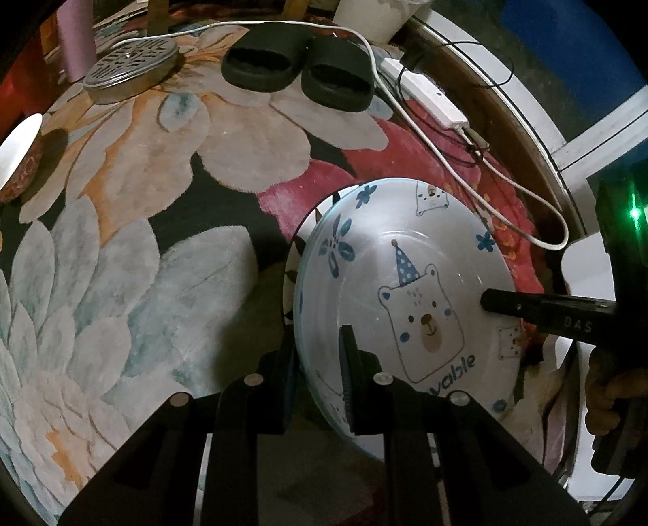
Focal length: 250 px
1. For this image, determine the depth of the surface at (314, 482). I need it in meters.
0.138
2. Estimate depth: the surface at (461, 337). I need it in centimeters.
16.7
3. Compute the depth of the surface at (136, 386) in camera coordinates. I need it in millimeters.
123
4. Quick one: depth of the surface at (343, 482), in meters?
0.143
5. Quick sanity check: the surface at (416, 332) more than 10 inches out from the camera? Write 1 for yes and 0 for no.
0
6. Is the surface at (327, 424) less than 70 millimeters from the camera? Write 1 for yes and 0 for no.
0
